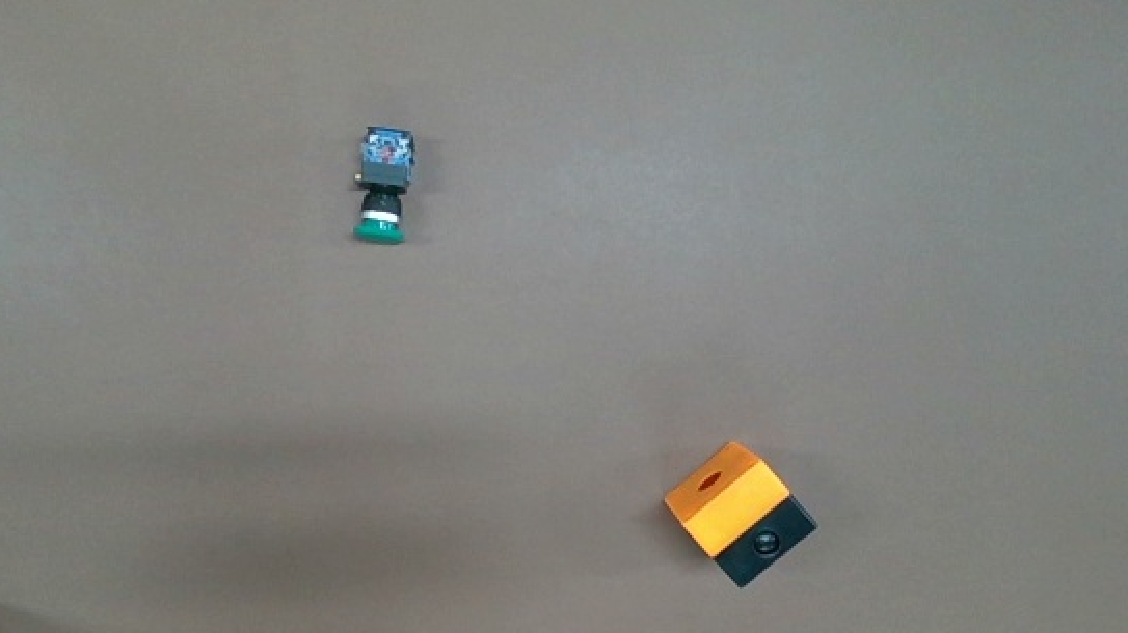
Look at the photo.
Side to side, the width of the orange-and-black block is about 7.1 cm.
